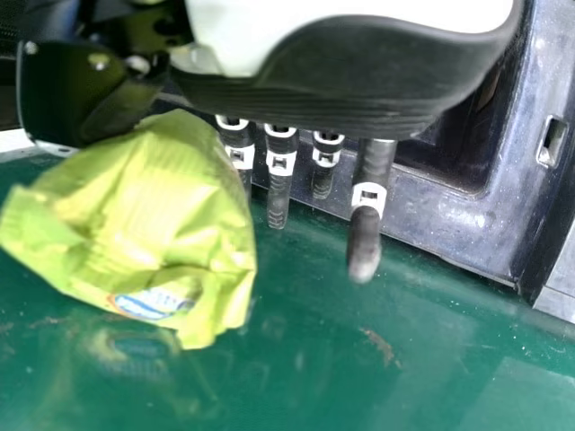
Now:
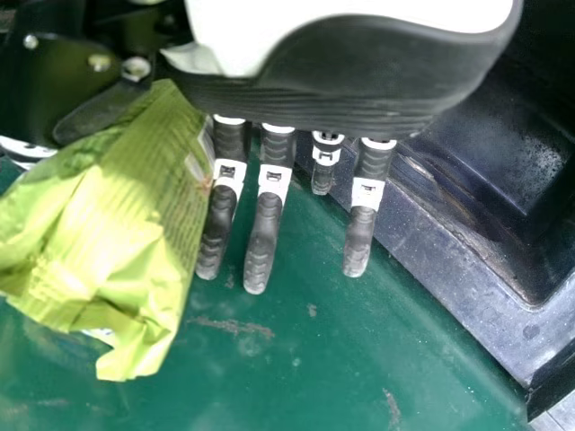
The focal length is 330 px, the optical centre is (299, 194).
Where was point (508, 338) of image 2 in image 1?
[467, 236]
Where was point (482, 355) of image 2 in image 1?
[448, 270]
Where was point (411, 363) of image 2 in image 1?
[378, 295]
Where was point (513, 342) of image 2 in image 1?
[474, 239]
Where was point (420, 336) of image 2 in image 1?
[376, 270]
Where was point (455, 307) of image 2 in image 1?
[399, 229]
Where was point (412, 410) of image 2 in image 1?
[403, 339]
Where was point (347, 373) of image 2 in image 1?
[309, 325]
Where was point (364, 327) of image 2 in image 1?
[310, 277]
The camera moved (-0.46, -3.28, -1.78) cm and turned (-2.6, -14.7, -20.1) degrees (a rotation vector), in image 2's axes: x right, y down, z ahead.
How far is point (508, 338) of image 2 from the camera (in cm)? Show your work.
In image 1: (467, 236)
Lens distortion: too large to triangulate
Depth ≈ 16.8 cm
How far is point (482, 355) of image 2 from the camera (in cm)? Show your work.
In image 1: (448, 270)
Lens distortion: too large to triangulate
Depth ≈ 18.5 cm
